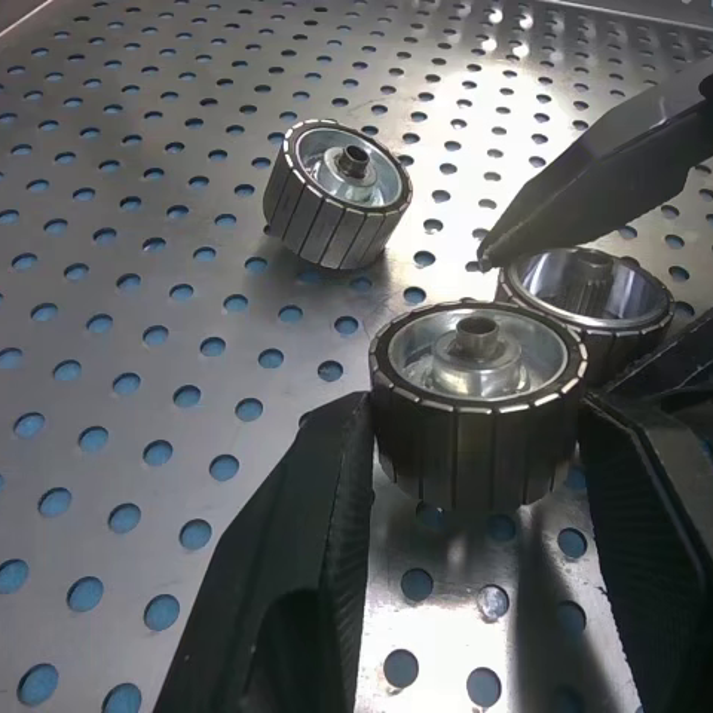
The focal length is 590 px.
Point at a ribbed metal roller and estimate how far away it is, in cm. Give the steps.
Pixel: (597, 293)
Opposite edges: (541, 254), (646, 352)
Size in pixels = sqrt((646 - 541)^2 + (352 - 254)^2) = 144 px
True size: about 3.3 cm
Distance = focal length * true size / size in pixels = 590 * 3.3 / 144 = 13.5 cm
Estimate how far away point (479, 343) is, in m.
0.101
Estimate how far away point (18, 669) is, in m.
0.097
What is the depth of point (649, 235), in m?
0.182
